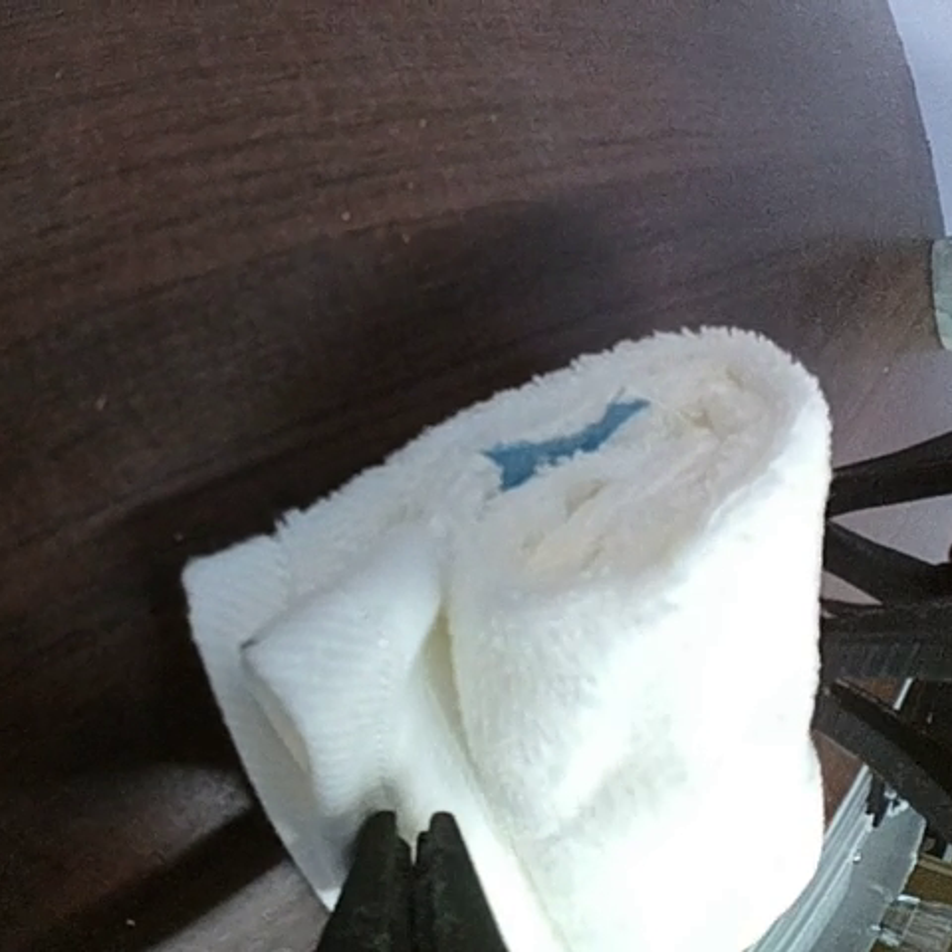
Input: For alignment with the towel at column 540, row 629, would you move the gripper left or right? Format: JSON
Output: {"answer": "right"}
